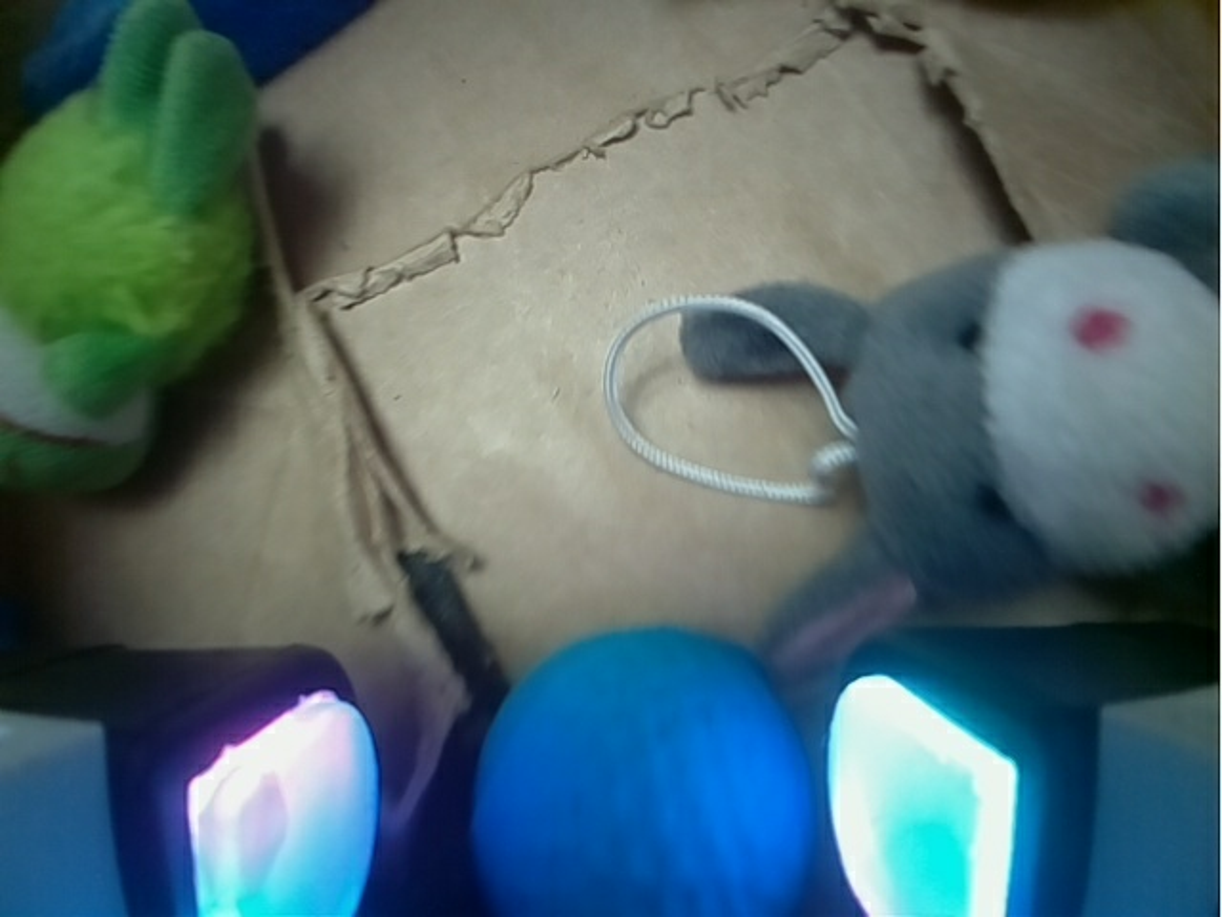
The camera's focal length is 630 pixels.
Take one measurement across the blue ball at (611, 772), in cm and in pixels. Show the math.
Real size ≈ 3.7 cm
Edges: (478, 772), (810, 772)
Size in the image = 810 - 478 = 332 px
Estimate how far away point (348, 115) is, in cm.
11.1
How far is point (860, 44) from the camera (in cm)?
9.9
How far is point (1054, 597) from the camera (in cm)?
8.7
